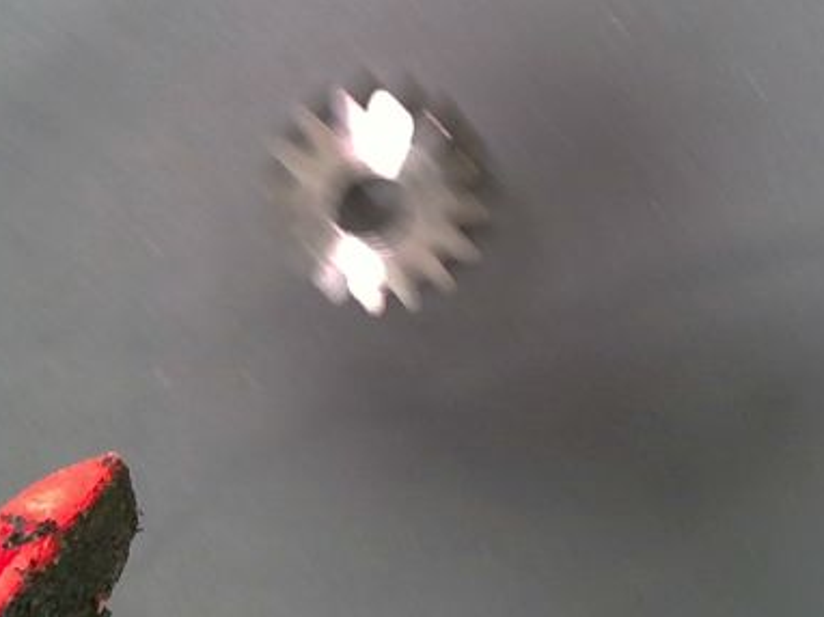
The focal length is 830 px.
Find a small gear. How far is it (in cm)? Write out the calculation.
Pixel: (378, 186)
Endpoints: (340, 88), (422, 286)
Size in pixels = √((422 - 340)² + (286 - 88)²) = 214 px
Real size ≈ 4.2 cm
Depth = focal length × real size / size in pixels = 830 × 4.2 / 214 = 16.3 cm
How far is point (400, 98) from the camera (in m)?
0.162
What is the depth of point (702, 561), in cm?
21.1
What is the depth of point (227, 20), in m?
0.158
